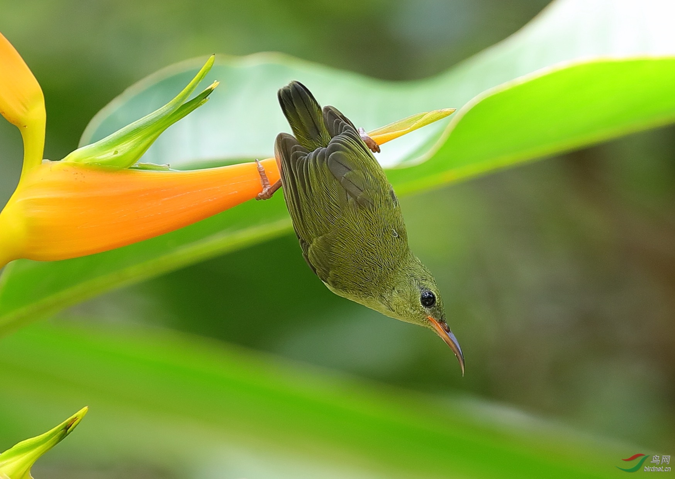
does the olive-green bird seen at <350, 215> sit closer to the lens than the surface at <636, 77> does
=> Yes.
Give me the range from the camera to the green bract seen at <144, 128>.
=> 30.5 cm.
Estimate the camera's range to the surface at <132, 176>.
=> 30.6 cm.
